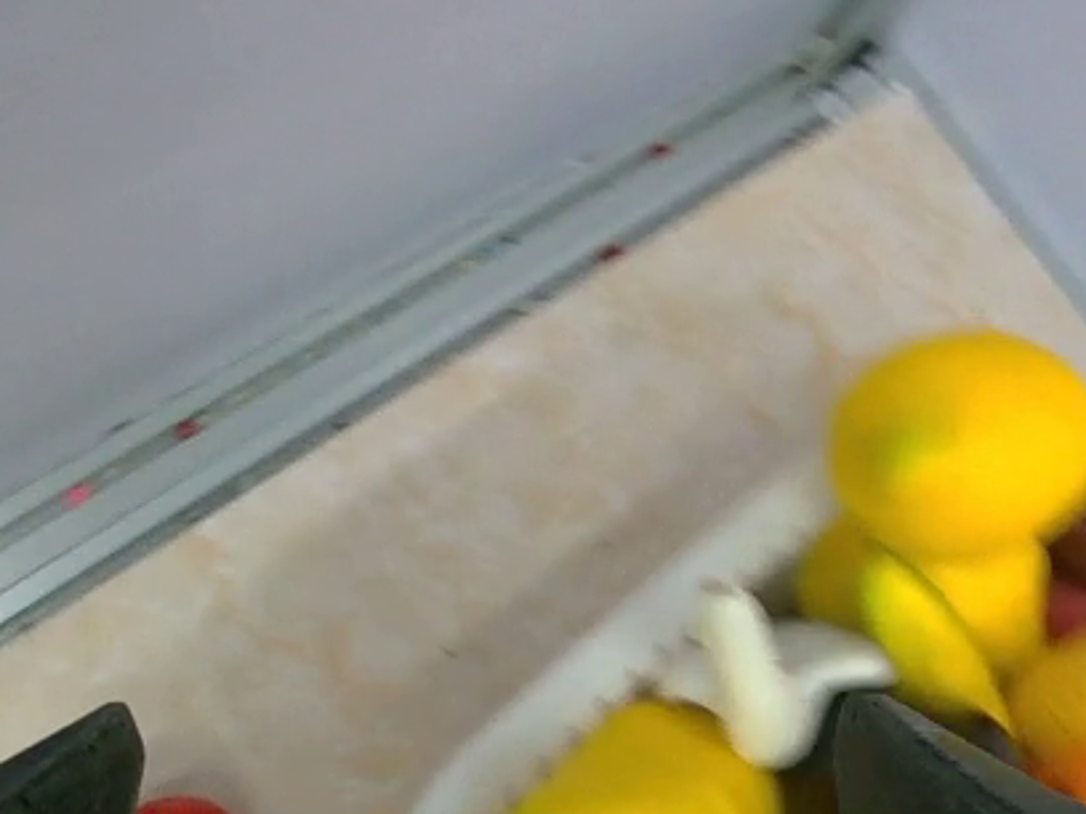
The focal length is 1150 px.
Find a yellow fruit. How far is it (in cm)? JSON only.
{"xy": [967, 429], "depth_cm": 28.6}
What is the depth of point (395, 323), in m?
0.53
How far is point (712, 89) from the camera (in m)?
0.59
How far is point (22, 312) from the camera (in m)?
0.35
